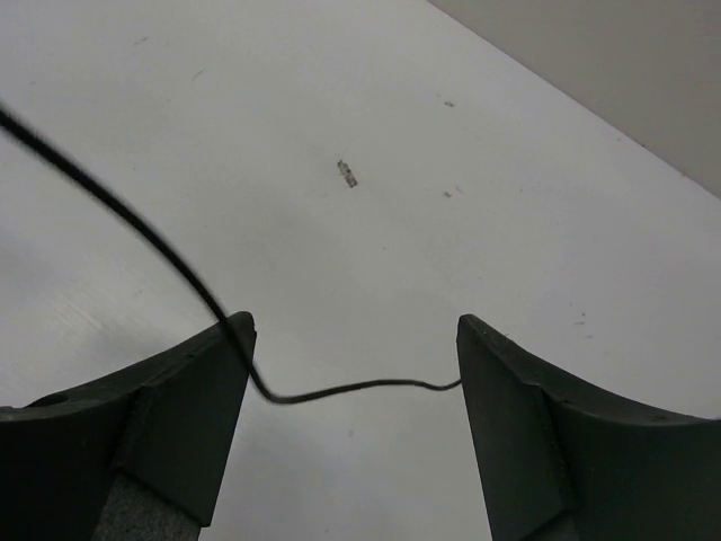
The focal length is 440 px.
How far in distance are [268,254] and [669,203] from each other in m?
0.478

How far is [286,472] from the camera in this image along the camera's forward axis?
293 millimetres

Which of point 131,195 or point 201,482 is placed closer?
point 201,482

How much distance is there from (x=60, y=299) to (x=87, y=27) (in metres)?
0.277

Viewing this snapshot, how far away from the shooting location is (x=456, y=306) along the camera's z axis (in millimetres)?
384

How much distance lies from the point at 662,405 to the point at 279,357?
342 mm

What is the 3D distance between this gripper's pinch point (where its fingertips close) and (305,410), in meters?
0.188

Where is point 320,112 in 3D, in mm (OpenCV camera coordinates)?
(-50, -156, 443)

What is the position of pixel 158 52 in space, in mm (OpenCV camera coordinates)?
(-205, -208, 423)

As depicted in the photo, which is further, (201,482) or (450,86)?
(450,86)

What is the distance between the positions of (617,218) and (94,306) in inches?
20.13

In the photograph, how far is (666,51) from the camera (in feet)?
1.581

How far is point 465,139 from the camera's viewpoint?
1.577ft

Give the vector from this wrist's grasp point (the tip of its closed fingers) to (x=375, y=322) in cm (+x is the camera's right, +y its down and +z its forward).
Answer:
(1.0, 2.6, 20.8)

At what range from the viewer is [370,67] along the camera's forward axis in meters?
0.493

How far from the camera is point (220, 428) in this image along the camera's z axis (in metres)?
0.118

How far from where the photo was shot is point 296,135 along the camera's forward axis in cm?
42.2

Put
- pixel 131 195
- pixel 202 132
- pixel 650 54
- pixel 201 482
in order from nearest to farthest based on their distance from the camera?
pixel 201 482
pixel 131 195
pixel 202 132
pixel 650 54

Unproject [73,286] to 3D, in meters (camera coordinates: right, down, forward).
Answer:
(-0.210, 0.014, 0.310)

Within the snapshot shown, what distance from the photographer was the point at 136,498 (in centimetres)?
7.7

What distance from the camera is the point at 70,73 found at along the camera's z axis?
387 mm

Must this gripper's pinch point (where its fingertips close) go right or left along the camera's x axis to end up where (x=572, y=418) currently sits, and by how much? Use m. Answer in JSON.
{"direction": "right", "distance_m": 0.036}

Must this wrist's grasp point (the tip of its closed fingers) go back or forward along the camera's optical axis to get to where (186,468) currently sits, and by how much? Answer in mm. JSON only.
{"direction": "back", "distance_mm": 52}

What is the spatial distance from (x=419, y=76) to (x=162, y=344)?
39.5cm

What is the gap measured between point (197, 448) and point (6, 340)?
0.881 ft

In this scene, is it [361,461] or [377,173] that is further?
[377,173]

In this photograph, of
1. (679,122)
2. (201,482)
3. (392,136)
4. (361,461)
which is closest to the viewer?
(201,482)
